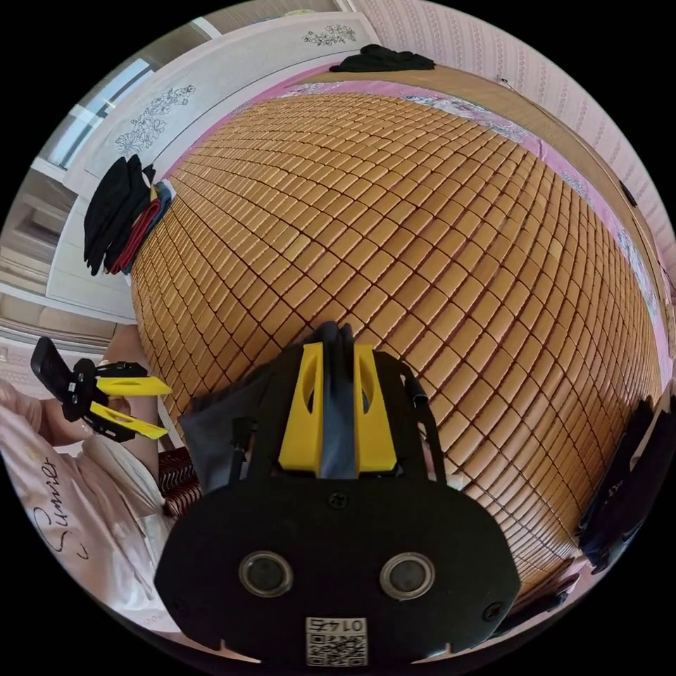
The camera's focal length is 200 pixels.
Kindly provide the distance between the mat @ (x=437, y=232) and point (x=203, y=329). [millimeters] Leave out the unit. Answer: 321
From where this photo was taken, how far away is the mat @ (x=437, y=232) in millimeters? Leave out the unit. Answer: 185
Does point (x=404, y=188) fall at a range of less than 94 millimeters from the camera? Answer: no
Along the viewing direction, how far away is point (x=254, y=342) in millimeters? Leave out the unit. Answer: 214
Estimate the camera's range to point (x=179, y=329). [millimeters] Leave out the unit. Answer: 248
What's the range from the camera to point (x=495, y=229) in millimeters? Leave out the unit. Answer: 167
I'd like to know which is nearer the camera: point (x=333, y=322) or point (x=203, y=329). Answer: point (x=333, y=322)
